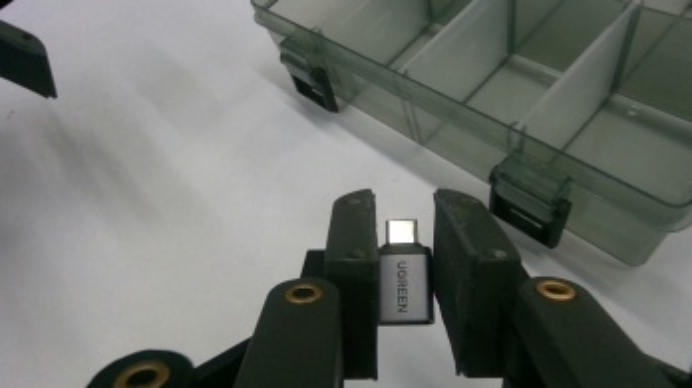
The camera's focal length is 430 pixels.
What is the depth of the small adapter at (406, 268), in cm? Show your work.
True size ≈ 2.3 cm
Edge pixels: (406, 219), (406, 323)
Size in pixels = 323 − 219 = 104 px
Distance = focal length × true size / size in pixels = 430 × 2.3 / 104 = 9.5 cm
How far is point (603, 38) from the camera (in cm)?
13.6
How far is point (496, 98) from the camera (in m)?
0.188
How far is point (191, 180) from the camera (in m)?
0.214
